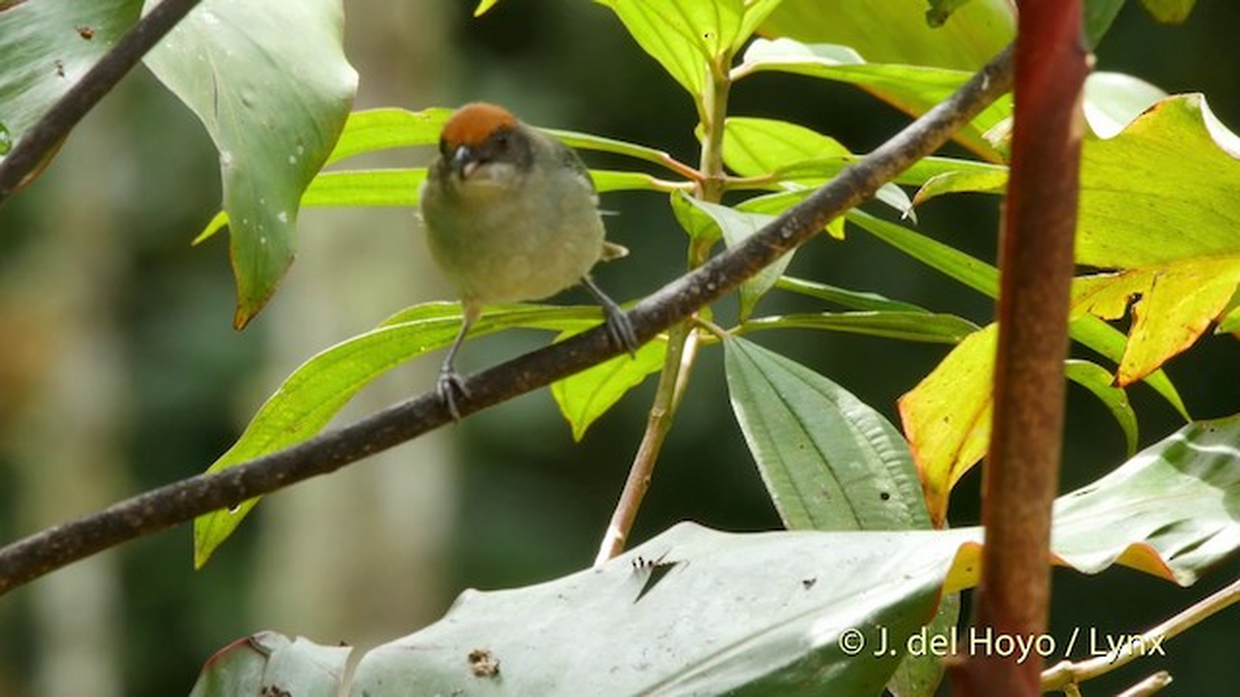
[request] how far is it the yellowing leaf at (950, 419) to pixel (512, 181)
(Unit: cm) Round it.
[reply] 15 cm.
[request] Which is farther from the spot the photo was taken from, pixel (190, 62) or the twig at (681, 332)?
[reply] The twig at (681, 332).
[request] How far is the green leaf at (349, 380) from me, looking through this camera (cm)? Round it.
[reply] 54 cm.
